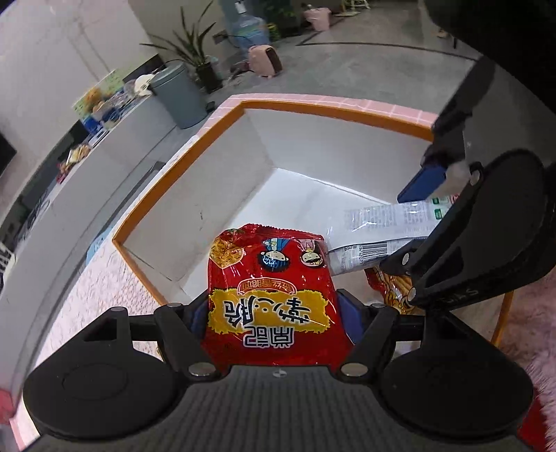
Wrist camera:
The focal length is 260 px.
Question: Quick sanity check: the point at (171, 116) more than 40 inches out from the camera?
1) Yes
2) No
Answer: 1

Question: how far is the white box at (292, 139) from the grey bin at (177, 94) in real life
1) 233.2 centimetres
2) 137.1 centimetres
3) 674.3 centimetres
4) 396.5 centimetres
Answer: 2

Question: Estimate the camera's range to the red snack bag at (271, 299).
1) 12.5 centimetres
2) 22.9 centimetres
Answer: 1

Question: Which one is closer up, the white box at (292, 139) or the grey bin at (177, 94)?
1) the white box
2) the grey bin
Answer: 1

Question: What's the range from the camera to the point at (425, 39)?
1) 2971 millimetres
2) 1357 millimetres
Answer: 2

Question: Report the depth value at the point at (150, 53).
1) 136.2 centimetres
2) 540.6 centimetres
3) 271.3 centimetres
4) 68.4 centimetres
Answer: 1

